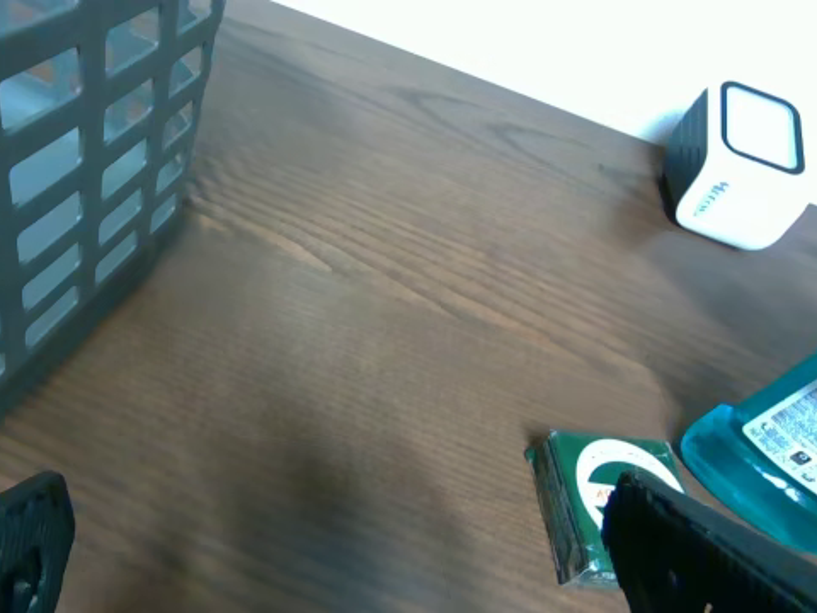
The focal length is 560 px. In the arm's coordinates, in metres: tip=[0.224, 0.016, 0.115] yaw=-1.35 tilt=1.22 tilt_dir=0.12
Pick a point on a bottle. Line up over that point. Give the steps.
Bottle: at (780, 450)
Where the gripper would land: below the image
Error right in the image ≈ 0.232 m
Error up in the image ≈ 0.084 m
Image right, in the arm's axes = (cos(yaw), sin(yaw)) = (cos(-1.35), sin(-1.35)) = (0.219, -0.976)
Image up, in the arm's axes = (-sin(yaw), cos(yaw)) = (0.976, 0.219)
Move = error right * image right + error up * image up = 0.232 * (0.219, -0.976) + 0.084 * (0.976, 0.219) = (0.133, -0.208) m
New position = tip + move = (0.224, 0.016) + (0.133, -0.208) = (0.357, -0.192) m
Length of the move = sqrt(0.133^2 + (-0.208)^2) = 0.247 m
Lined up already (within 0.02 m)? 0.247 >= 0.02, so no
